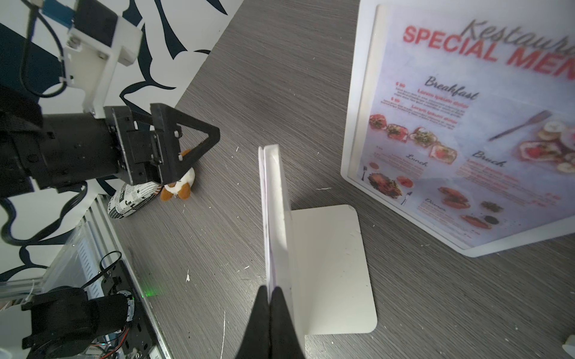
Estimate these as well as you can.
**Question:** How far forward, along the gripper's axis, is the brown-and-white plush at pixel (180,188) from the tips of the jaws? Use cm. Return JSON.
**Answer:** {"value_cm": 28.0}

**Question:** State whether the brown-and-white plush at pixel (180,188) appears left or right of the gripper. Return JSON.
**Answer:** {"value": "left"}

